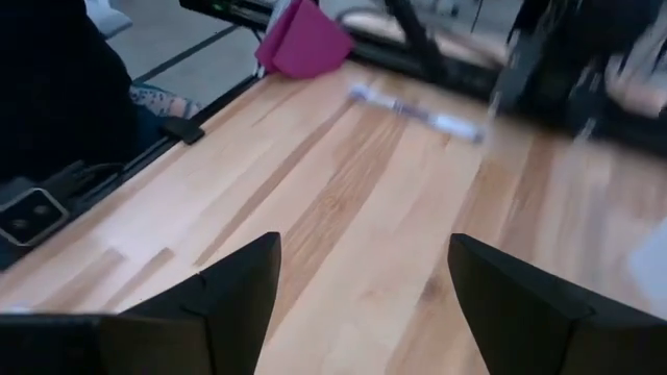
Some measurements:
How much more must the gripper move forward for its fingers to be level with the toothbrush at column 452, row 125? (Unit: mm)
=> 331
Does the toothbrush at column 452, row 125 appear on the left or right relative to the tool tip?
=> right
